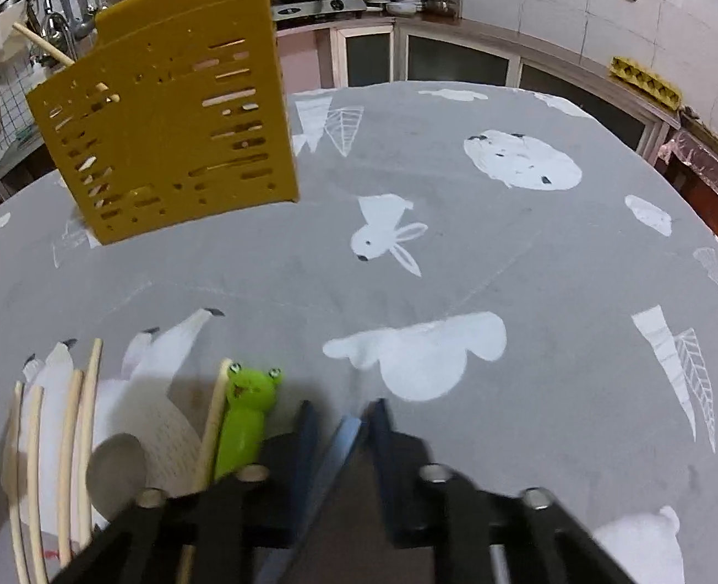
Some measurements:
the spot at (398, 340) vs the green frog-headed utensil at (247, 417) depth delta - 3.0 cm
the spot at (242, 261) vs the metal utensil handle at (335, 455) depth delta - 6.0 cm
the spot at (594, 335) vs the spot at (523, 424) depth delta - 2.4 cm
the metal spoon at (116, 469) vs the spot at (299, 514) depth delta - 3.1 cm
